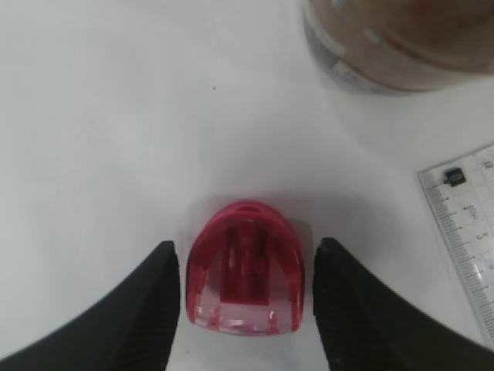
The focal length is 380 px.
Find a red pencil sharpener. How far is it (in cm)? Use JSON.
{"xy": [245, 263], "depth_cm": 11.6}
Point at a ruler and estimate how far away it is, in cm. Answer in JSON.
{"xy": [458, 185], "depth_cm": 12.2}
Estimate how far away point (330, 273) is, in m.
0.10
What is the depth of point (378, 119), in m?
0.12
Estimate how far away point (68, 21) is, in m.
0.13
